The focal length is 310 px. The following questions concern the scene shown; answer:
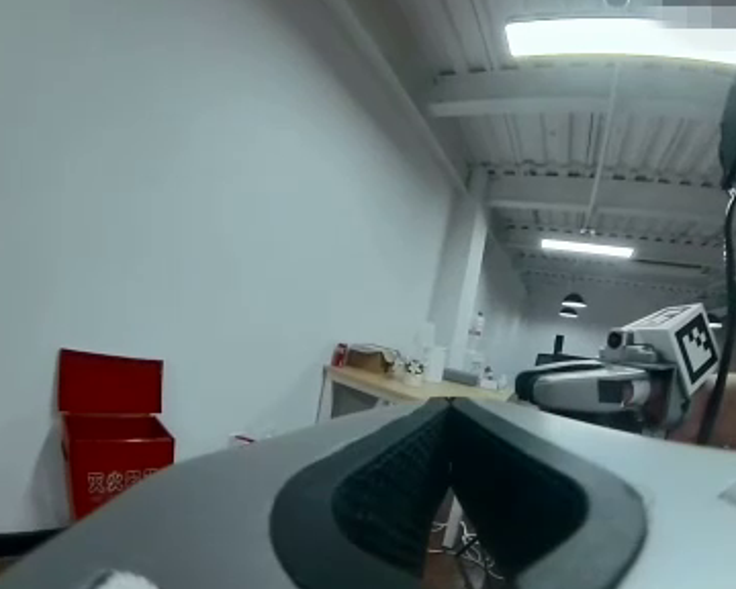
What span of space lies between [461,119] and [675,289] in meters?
4.005

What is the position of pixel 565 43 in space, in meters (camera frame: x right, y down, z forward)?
(0.589, -0.823, 0.663)

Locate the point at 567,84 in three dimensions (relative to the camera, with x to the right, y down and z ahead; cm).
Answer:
(97.7, -110.3, 114.8)

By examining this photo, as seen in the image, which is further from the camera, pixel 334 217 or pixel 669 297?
pixel 669 297

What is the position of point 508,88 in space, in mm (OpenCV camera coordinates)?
(711, -1137, 1343)

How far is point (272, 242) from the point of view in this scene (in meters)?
1.173

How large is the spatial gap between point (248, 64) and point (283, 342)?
1.020 meters

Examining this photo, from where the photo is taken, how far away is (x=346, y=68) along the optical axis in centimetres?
124.5

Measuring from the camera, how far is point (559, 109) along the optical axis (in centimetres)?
125.2

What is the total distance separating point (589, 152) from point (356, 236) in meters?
1.915

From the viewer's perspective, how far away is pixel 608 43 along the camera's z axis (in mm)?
575

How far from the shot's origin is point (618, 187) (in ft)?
6.582

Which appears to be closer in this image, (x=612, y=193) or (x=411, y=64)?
(x=411, y=64)

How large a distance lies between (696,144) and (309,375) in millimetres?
2839

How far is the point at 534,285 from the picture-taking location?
4.150 m

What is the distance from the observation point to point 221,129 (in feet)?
3.026

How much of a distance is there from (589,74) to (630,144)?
0.880 meters

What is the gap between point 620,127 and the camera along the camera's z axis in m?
1.427

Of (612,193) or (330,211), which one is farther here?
(612,193)

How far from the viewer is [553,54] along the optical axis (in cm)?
72.8

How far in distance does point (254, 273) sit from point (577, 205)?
2.545m

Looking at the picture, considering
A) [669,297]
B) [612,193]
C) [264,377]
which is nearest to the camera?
[264,377]

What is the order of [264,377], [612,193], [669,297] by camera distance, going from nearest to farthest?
[264,377] → [612,193] → [669,297]
